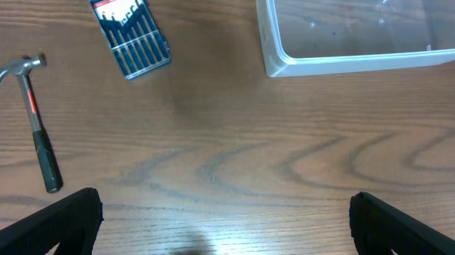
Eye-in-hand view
(1) Which half of the picture would contain the dark rounded handle, left or right, after a flip that keeps the left and right edges where they are? Return JSON.
Solution: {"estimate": "left"}
(2) If we cropped this photo down to only its right half, would the dark rounded handle still be in it? Return JSON.
Solution: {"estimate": "no"}
(3) Pushing it away from the image centre, which direction does the blue drill-bit case near x=134, y=38 go: right or left? Return JSON.
Solution: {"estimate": "left"}
(4) For someone standing in front of the camera and facing it, is the blue drill-bit case near x=134, y=38 to their left or right? Return JSON.
Solution: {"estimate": "right"}
